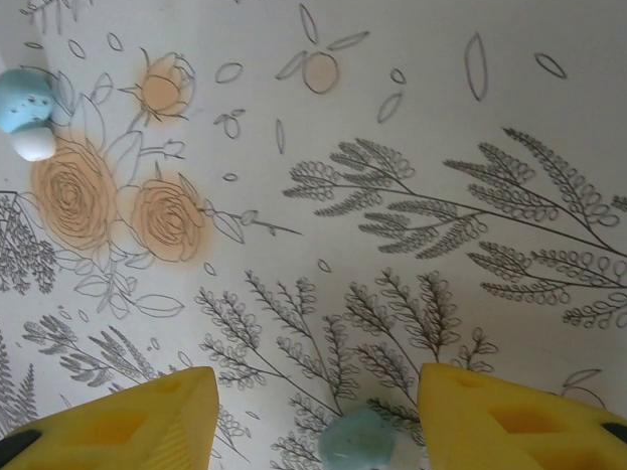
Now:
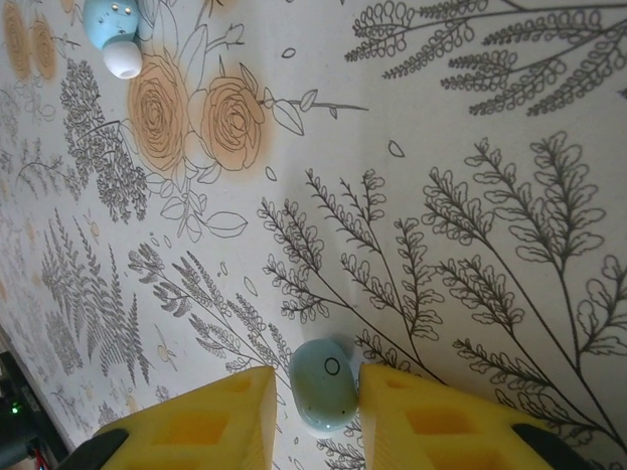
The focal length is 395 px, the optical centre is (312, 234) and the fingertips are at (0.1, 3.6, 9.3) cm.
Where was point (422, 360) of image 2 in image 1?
[344, 413]
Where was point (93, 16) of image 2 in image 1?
[3, 104]
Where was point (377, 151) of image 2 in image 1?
[309, 265]
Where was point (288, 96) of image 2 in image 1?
[229, 210]
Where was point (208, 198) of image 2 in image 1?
[138, 281]
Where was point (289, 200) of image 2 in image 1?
[228, 292]
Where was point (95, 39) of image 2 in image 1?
[2, 124]
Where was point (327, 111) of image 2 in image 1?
[266, 229]
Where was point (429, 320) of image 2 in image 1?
[349, 386]
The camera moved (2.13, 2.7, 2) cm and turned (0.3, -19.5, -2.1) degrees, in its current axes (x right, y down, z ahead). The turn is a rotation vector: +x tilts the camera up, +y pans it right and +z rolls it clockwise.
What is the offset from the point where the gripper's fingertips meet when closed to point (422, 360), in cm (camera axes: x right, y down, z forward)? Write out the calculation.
Same point in image 1: (344, 413)
Lens distortion: small
Without the rotation = (344, 413) rotated by (-0.3, 19.5, 2.1) degrees = (482, 435)
Shift in y = 435 - 360 = 75 px
Pixels from centre = 435 - 234 = 201 px
Depth = (focal length · move down - pixels from centre · move ahead) / shift = (395 · 2.7 - 201 · 2) / 75 = (1066.5 - 402) / 75 = 664.5 / 75 = 8.9 cm
Right of the camera = (x - centre x) · depth / focal length = (422 - 312) · 8.9 / 395 = 2.5 cm
Down from the camera = (y - centre y) · depth / focal length = (360 - 234) · 8.9 / 395 = 2.8 cm
From the fingertips = (right, down, depth) - fingertips = (2.5, 2.8, 8.9) - (0.1, 3.6, 9.3) = (2.4, -0.8, -0.4) cm
Between the fingers? maybe
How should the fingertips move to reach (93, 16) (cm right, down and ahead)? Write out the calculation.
Same point in image 1: (3, 104)
Lens distortion: small
Without the rotation = (3, 104) rotated by (-0.3, 19.5, 2.1) degrees = (184, 121)
Shift in y = 121 - 16 = 105 px
Pixels from centre = 121 - 234 = -113 px
Depth = (focal length · move down - pixels from centre · move ahead) / shift = (395 · 2.7 - (-113) · 2) / 105 = (1066.5 - (-226)) / 105 = 1292.5 / 105 = 12.3 cm
Right of the camera = (x - centre x) · depth / focal length = (93 - 312) · 12.3 / 395 = -6.8 cm
Down from the camera = (y - centre y) · depth / focal length = (16 - 234) · 12.3 / 395 = -6.8 cm
From the fingertips = (right, down, depth) - fingertips = (-6.8, -6.8, 12.3) - (0.1, 3.6, 9.3) = (-6.9, -10.4, 3.0) cm
Between the fingers? no
